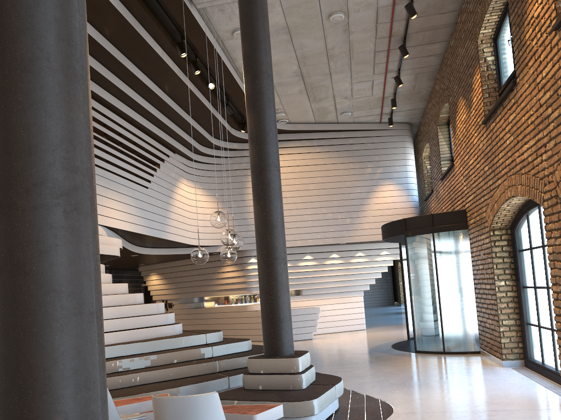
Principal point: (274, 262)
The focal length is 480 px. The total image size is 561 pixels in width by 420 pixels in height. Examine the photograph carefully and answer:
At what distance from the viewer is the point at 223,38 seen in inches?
347

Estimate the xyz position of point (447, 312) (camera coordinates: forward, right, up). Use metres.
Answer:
(9.40, 3.37, -0.98)

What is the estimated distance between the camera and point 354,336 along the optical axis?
13.8 meters

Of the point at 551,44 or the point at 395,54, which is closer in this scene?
the point at 551,44

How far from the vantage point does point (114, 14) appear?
7.18m

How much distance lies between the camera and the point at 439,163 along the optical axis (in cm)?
1186

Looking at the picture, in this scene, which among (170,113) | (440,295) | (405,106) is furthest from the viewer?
(405,106)

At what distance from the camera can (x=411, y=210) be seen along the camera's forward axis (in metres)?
14.1

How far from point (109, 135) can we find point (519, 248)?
24.7 ft

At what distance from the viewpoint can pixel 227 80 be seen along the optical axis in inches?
397

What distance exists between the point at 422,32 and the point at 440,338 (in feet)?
19.3

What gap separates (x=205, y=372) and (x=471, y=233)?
18.5 ft

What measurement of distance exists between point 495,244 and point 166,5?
6.36m

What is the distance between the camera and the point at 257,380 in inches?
223

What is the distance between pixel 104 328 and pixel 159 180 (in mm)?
5196

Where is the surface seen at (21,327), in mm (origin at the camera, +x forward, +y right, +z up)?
(1475, -773, -199)

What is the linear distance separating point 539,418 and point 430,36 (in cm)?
739

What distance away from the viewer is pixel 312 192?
551 inches

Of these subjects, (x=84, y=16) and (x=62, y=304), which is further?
(x=84, y=16)

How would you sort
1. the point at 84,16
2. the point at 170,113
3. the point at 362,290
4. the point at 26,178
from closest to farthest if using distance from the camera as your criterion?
the point at 26,178
the point at 84,16
the point at 170,113
the point at 362,290

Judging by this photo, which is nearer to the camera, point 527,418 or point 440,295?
point 527,418

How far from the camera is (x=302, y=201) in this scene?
45.9 feet

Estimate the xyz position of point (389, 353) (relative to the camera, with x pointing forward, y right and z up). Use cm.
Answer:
(1014, 240, -191)
